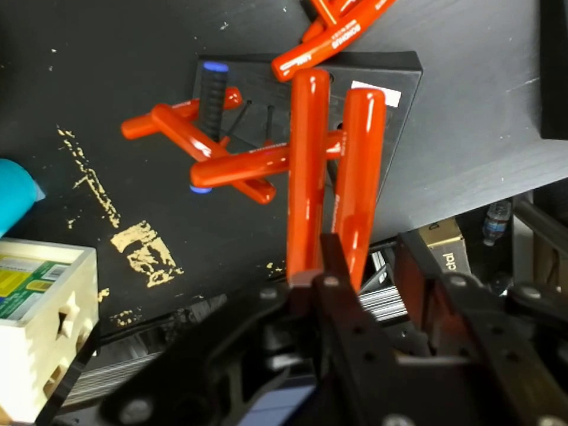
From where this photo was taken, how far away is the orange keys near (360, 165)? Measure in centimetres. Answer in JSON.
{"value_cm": 18.1}
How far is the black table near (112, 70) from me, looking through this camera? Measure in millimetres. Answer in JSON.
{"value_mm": 414}
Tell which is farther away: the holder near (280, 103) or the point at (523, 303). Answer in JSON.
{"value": "holder near (280, 103)"}
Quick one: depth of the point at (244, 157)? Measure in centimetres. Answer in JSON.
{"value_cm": 21.6}
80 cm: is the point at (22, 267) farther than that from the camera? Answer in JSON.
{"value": false}
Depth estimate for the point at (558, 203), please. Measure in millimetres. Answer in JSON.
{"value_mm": 1324}
